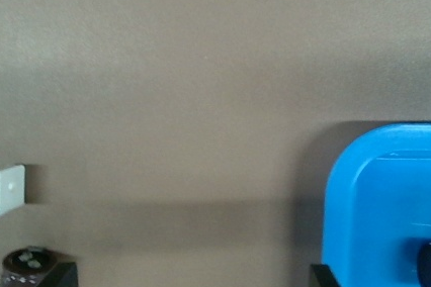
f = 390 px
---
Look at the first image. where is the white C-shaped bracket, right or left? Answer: left
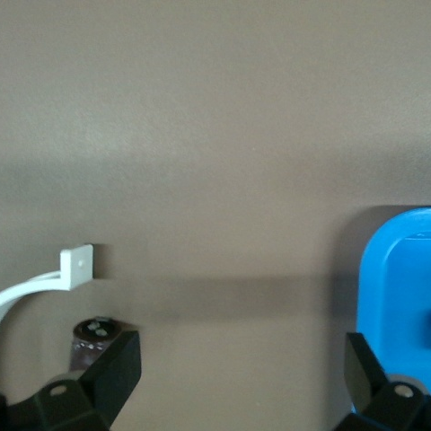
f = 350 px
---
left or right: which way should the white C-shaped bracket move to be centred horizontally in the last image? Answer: right
